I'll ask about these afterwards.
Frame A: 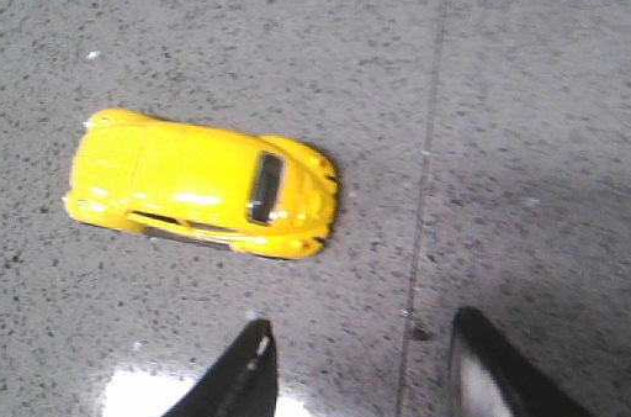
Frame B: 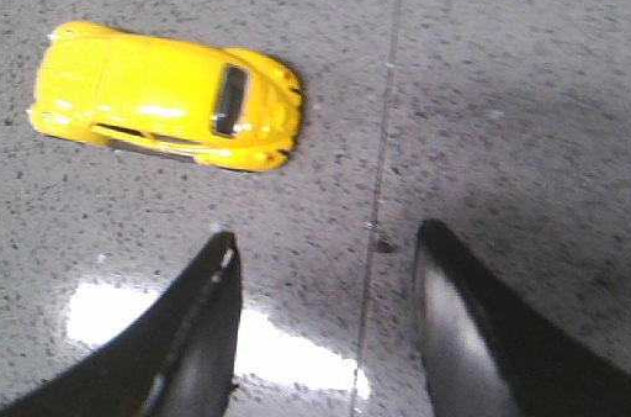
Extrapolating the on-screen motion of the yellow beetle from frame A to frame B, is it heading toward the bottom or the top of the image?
The top.
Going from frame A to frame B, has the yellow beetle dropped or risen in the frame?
Risen.
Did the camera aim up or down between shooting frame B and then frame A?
Up.
